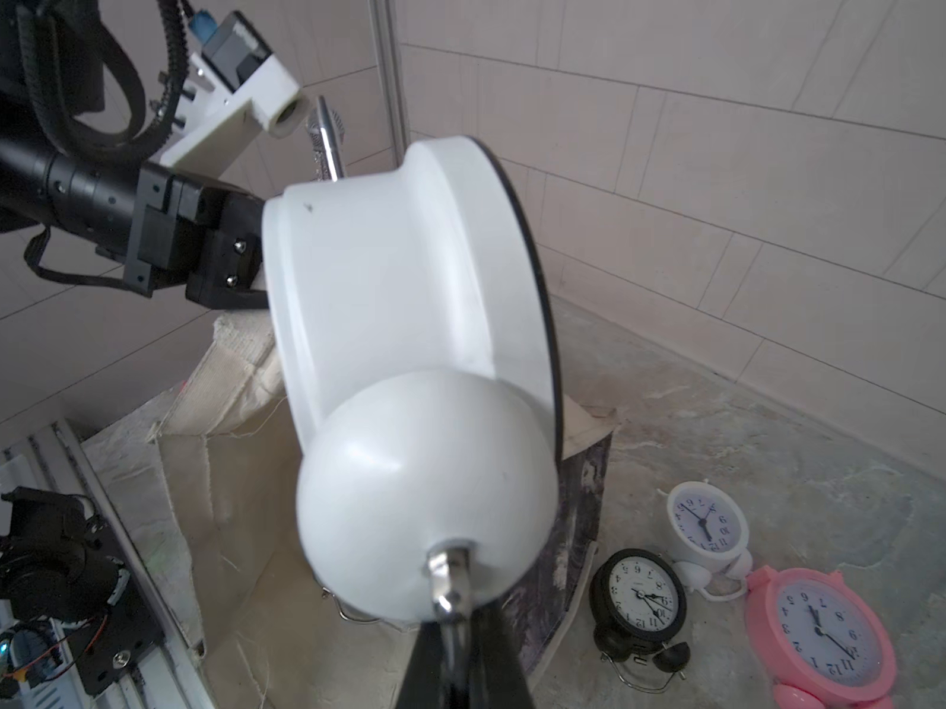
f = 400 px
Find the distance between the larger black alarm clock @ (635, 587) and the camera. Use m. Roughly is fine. ~0.41 m.
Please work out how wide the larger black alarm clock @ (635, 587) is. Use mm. ~89 mm.
